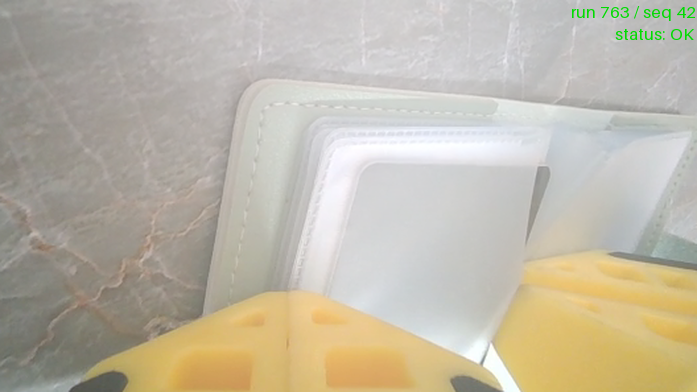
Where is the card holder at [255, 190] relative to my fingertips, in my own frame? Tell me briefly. Should be 5 millimetres to the left, 25 millimetres up and 3 millimetres forward.
